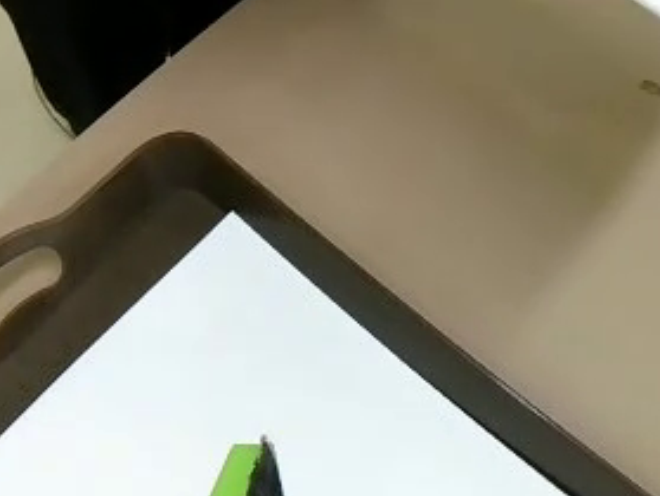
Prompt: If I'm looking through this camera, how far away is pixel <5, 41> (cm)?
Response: around 151.7cm

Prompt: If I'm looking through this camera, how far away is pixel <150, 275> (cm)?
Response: around 46.2cm

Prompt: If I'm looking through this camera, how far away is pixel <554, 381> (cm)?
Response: around 45.2cm

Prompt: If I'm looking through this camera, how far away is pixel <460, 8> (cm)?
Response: around 54.6cm

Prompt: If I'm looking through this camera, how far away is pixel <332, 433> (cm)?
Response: around 43.3cm

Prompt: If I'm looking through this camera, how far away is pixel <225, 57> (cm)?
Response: around 52.4cm

